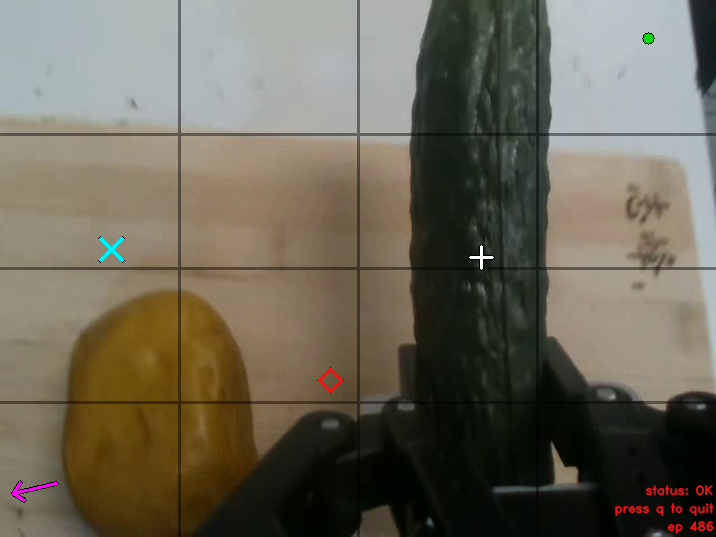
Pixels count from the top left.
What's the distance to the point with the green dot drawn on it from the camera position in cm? 35.7 cm.
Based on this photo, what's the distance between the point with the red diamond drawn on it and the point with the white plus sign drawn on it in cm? 13.0 cm.
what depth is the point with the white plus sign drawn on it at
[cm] 15.1 cm.
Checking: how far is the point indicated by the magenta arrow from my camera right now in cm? 24.4 cm.
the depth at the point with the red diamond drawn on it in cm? 26.5 cm.
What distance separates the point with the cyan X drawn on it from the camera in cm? 27.9 cm.
